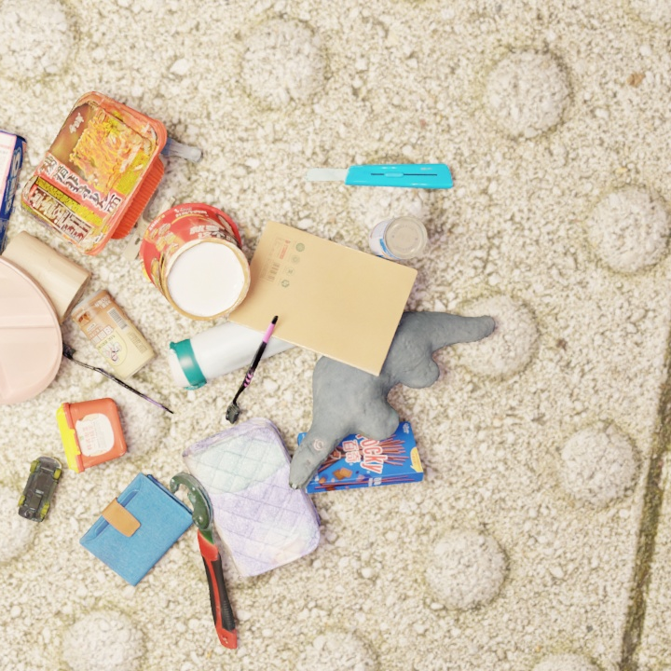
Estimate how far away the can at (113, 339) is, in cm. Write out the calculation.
Edges: (85, 299), (140, 369)
Physical span ≈ 11.8 cm
Span in pixels = √((140 - 85)² + (369 - 299)²) = 89 px
Focal length ≈ 860 px
Distance from the camera = focal length × physical span / span in pixels = 860 × 11.8 / 89 = 114.0 cm
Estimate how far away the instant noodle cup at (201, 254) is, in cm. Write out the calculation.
Edges: (194, 202), (195, 319)
Physical span ≈ 14.8 cm
Span in pixels = √((195 - 194)² + (319 - 202)²) = 117 px
Distance from the camera = focal length × physical span / span in pixels = 860 × 14.8 / 117 = 108.8 cm
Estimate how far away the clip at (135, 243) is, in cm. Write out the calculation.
Edges: (170, 193), (124, 261)
Physical span ≈ 11.0 cm
Span in pixels = √((170 - 124)² + (261 - 193)²) = 82 px
Distance from the camera = focal length × physical span / span in pixels = 860 × 11.0 / 82 = 115.4 cm
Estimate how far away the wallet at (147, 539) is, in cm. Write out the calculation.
Edges: (171, 492), (105, 564)
Physical span ≈ 13.4 cm
Span in pixels = √((171 - 105)² + (564 - 492)²) = 98 px
Distance from the camera = focal length × physical span / span in pixels = 860 × 13.4 / 98 = 117.6 cm
